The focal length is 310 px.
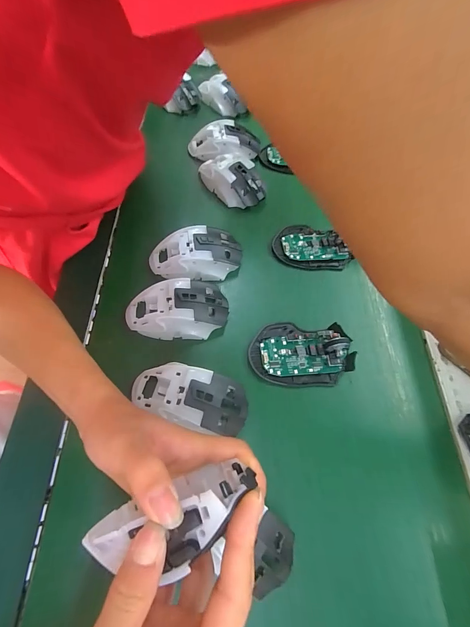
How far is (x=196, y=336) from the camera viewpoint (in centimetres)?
34.5

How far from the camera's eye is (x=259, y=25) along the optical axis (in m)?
0.08

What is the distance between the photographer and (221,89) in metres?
0.55

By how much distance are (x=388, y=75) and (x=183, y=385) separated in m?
0.26

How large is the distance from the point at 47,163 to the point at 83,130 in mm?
42

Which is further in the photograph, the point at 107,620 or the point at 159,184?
the point at 159,184

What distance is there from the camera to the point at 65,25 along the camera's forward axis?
0.16m

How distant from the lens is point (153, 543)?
159 millimetres

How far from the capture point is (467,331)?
15.5 cm

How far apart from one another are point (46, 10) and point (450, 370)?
0.47m

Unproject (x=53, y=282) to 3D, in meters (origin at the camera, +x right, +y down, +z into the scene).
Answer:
(-0.252, -0.042, 0.395)

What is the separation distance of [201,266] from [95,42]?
22.6 cm

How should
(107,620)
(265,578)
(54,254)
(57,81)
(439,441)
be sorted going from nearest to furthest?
(107,620) → (57,81) → (265,578) → (54,254) → (439,441)

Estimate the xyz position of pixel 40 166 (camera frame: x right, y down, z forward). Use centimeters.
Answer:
(-16.7, -12.4, 24.3)

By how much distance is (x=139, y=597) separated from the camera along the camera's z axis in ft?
0.47

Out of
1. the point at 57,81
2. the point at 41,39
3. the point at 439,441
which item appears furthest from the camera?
the point at 439,441

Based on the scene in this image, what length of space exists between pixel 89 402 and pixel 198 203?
1.146 ft

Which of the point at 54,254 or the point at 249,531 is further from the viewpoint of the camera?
the point at 54,254

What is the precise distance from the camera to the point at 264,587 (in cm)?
24.8

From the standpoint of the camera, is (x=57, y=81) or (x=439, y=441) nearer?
(x=57, y=81)

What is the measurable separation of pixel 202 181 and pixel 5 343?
0.35m

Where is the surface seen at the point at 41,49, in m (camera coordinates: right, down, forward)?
(-0.116, -0.156, 0.170)

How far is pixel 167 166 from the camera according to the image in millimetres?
505
